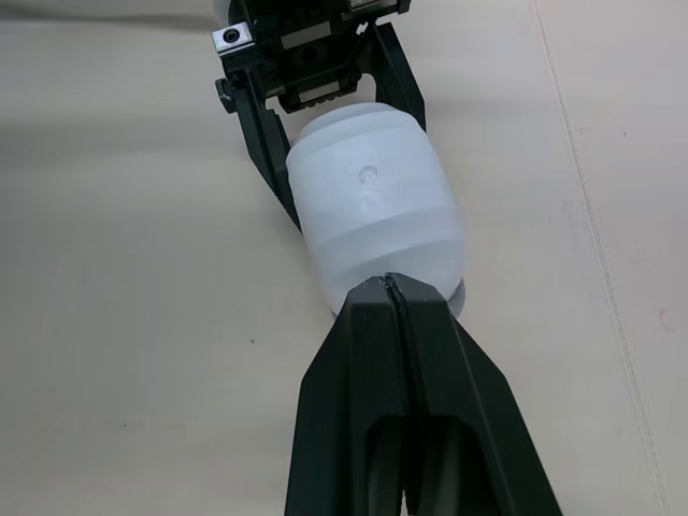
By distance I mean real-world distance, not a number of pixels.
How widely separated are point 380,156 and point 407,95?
6.3 centimetres

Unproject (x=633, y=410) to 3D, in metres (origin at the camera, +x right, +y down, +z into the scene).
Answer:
(0.134, 0.070, 0.195)

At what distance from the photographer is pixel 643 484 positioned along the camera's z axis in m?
0.182

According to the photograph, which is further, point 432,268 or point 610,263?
point 610,263

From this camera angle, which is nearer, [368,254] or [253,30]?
[368,254]

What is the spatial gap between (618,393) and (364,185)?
17.1cm

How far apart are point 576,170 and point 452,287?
187 millimetres

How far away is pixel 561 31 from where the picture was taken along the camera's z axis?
285 mm

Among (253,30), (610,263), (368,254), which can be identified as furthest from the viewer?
(610,263)

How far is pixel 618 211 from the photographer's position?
0.241 metres

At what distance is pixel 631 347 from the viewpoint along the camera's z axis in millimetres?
208

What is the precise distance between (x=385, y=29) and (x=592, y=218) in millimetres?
159

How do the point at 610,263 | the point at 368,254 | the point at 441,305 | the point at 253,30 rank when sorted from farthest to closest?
the point at 610,263 > the point at 253,30 > the point at 368,254 > the point at 441,305

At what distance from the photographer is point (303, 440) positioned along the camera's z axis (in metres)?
0.059

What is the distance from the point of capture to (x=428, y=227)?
0.112 m

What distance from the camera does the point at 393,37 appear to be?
172 mm

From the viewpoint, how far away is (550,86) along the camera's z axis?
0.913 ft

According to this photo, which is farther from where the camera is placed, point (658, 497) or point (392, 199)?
point (658, 497)

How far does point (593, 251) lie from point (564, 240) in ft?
0.054

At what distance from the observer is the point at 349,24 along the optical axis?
0.536ft

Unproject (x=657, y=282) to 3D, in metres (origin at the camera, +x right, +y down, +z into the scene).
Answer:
(0.167, 0.012, 0.224)

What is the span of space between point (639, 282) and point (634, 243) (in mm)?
24

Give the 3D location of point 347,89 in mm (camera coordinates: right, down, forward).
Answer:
(0, -79, 195)
